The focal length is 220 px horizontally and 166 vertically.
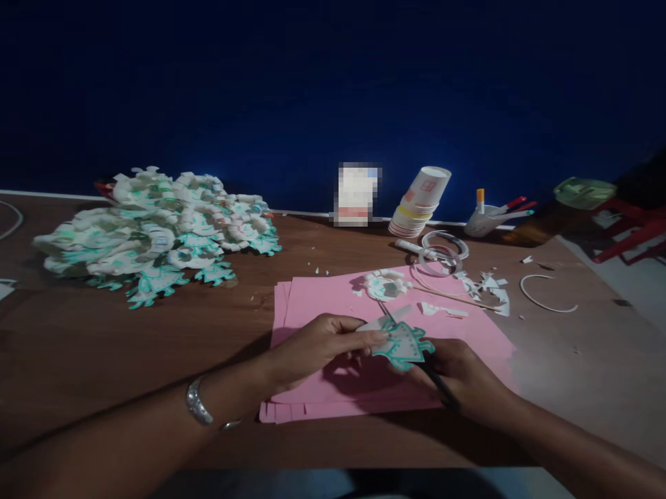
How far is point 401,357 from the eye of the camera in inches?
8.36

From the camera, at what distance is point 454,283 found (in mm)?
381

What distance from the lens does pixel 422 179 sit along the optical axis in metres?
0.365

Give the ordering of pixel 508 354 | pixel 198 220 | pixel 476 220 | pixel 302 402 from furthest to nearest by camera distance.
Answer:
pixel 476 220 > pixel 198 220 > pixel 508 354 > pixel 302 402

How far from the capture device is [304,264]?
0.398 metres

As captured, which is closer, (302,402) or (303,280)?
(302,402)

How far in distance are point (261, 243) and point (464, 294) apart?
37.9cm

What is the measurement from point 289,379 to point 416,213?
0.383 m

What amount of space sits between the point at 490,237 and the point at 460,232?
70 millimetres

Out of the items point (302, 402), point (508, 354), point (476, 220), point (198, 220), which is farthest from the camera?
point (476, 220)

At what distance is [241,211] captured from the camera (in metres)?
0.428

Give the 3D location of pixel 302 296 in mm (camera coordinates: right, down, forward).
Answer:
(-46, 97, 347)

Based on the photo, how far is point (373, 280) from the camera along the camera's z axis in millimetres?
367

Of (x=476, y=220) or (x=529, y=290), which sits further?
(x=476, y=220)

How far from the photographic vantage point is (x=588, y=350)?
0.298m

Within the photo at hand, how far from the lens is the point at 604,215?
6.084ft

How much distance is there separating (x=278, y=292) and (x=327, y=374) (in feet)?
0.530

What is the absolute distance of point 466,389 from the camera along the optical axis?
189 mm

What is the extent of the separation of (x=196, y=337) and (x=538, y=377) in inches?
17.31

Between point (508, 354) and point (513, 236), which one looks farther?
point (513, 236)

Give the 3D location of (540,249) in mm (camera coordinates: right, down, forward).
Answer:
(466, -1, 470)

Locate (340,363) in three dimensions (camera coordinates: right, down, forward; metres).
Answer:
(0.011, 0.189, 0.272)

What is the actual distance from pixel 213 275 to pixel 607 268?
221.8 cm
